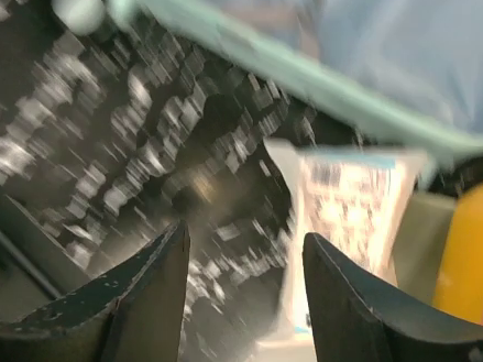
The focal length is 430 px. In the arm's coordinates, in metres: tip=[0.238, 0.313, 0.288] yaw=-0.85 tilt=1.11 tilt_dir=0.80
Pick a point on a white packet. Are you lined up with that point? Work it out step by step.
White packet: pixel (350, 193)
Spot straight below the gripper: (287, 270)
Error right in the picture ≈ 0.048 m
Error up in the picture ≈ 0.041 m
Picture right, in the arm's axes = (cos(yaw), sin(yaw)) = (cos(-0.85), sin(-0.85)) = (0.660, -0.751)
Picture up, in the arm's axes = (-sin(yaw), cos(yaw)) = (0.751, 0.660)
Move = error right · picture right + error up · picture up = 0.048 · (0.660, -0.751) + 0.041 · (0.751, 0.660) = (0.062, -0.009) m
Goal = tip + move = (0.238, 0.313) + (0.062, -0.009) = (0.300, 0.304) m
Distance to move = √(0.062² + (-0.009)²) = 0.063 m
Lined up (within 0.02 m)? 0.063 ≥ 0.02, so no
